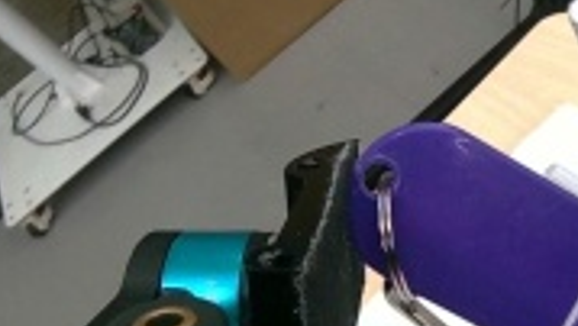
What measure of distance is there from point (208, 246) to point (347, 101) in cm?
155.7

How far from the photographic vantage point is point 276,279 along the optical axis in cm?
7.3

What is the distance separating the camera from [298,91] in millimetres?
1749

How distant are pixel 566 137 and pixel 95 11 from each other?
1.905m

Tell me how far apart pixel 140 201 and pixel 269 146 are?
373mm

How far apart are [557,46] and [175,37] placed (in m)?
1.650

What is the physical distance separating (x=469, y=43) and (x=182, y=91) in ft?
2.814

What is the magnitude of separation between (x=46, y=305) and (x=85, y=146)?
1.377ft

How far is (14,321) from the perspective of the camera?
1.834 m

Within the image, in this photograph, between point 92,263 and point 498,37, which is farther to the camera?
point 92,263

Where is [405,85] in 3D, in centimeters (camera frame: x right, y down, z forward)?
(26.2, -17.4, 155.7)

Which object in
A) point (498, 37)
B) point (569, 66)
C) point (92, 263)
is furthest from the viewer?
point (92, 263)

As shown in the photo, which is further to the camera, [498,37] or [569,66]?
[498,37]

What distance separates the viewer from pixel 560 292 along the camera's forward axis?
0.091 metres

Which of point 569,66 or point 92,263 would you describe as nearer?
point 569,66

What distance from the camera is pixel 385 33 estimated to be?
1.701 meters

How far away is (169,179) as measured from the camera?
183.1cm

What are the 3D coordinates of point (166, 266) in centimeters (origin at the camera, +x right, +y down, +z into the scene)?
(-1.3, 1.2, 8.2)

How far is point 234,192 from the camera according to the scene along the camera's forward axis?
165.8 cm

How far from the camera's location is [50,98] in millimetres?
2264

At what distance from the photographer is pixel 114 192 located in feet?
6.311

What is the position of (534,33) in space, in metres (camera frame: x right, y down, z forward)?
(0.199, -0.106, 0.546)

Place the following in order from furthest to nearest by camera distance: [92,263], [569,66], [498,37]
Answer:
[92,263] → [498,37] → [569,66]
